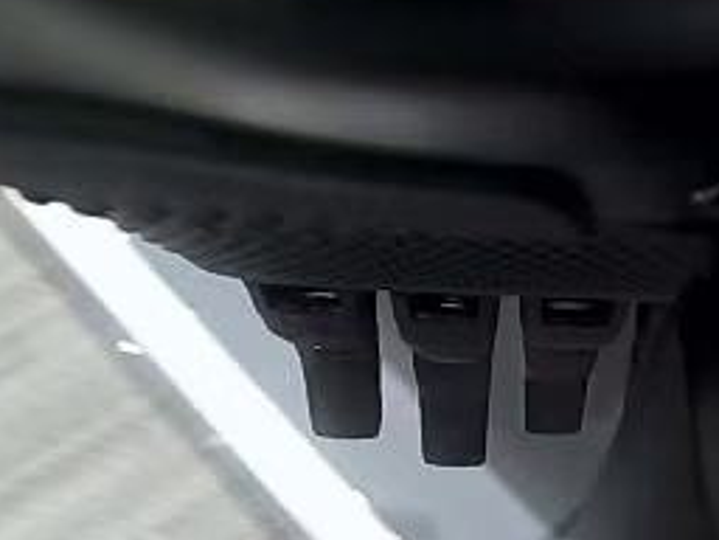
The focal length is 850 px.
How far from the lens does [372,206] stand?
0.066 metres

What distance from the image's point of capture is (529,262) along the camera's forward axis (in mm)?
72

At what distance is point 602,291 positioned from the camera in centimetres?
7.4

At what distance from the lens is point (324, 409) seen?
15.6cm

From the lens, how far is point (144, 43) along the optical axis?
0.059m

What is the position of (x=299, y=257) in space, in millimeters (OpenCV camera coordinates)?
(-5, -1, 79)

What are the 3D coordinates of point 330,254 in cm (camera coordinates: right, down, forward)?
(-0.2, -0.1, 7.7)

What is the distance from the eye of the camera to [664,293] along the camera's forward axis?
7.4cm

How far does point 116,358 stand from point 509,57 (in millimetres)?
681

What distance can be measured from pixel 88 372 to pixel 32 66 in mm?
667

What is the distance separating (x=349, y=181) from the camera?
0.064 meters

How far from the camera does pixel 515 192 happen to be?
0.062m

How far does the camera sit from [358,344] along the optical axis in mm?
135

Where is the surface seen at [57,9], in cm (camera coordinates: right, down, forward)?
(-1.7, -1.4, 5.9)
